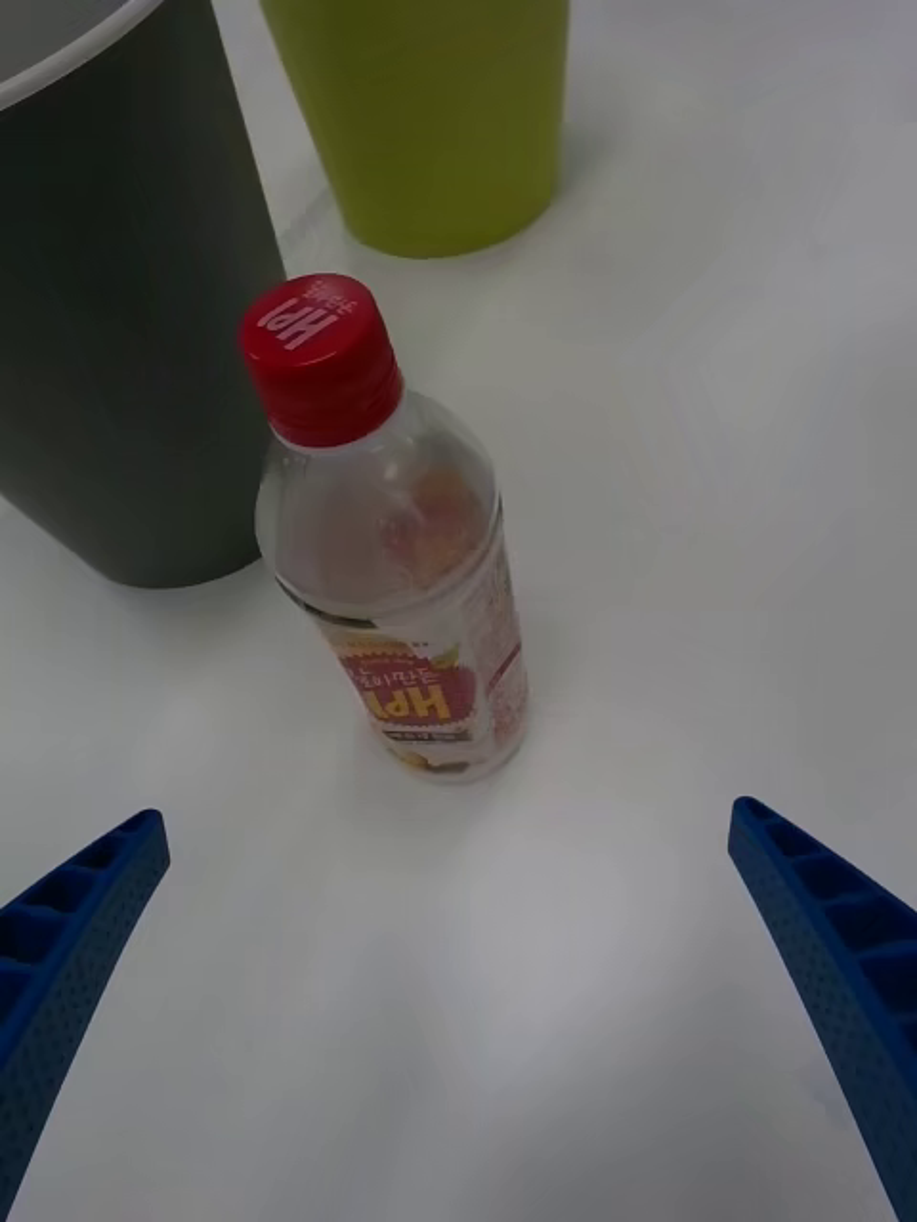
To grasp the plastic bottle at <394, 547>, the gripper must open about 6.4 centimeters.
From the camera's viewpoint, the farther of the plastic bottle at <394, 547> and the green bin at <425, 104> is the green bin.
The camera sees the gray bin at <104, 308> at a depth of 24.6 centimeters.
